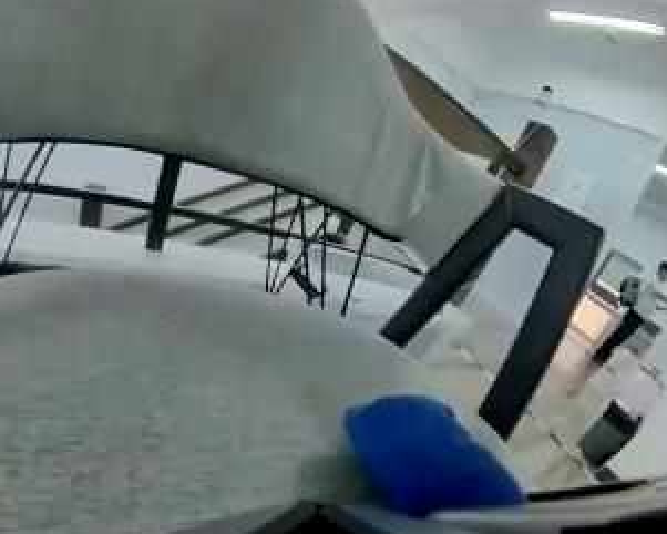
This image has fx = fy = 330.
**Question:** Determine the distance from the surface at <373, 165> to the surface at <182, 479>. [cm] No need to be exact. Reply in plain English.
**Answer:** The distance separating the surface at <373, 165> and the surface at <182, 479> is roughly 36 cm.

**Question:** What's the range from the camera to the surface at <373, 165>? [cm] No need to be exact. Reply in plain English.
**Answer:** The distance between the lens and the surface at <373, 165> is 39 cm.

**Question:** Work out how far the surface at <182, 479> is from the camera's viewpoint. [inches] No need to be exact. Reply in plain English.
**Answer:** The depth of the surface at <182, 479> is 4 in.

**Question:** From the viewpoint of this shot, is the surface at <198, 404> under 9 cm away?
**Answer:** no

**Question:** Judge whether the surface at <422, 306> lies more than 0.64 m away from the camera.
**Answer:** no

